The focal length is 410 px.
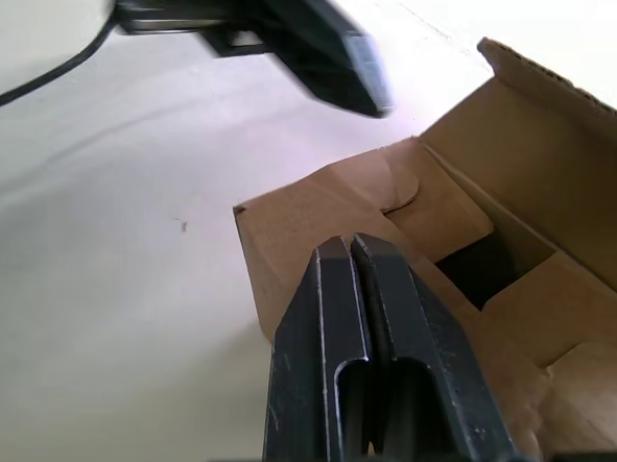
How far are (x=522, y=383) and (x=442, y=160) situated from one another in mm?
73

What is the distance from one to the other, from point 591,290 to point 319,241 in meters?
0.067

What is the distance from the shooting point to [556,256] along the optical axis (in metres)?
0.102

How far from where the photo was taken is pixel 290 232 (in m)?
0.117

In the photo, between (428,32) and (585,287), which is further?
(428,32)

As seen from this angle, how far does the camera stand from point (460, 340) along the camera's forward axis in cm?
6.6

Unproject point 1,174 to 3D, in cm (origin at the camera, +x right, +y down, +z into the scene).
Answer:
(-16.9, -3.1, 22.8)

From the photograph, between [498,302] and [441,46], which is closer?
[498,302]

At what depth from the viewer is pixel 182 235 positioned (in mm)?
194

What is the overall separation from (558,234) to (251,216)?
82 millimetres

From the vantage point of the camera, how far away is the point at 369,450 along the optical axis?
6.8 cm

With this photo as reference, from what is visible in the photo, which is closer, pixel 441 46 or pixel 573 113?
pixel 573 113

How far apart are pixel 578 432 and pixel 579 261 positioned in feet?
0.137

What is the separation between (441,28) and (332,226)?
0.288m

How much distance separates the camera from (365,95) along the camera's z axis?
0.149 m

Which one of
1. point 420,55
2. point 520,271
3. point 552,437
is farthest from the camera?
point 420,55

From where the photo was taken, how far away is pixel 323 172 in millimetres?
129

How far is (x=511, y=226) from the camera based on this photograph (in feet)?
0.376

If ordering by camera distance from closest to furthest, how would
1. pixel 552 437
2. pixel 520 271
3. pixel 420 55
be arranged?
pixel 552 437, pixel 520 271, pixel 420 55

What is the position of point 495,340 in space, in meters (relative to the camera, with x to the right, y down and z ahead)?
(0.041, 0.024, 0.088)

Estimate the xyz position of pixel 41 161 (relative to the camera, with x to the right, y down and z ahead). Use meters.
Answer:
(-0.151, -0.039, 0.234)

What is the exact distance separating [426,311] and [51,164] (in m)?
0.236

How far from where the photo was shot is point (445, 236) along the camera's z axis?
0.117 meters
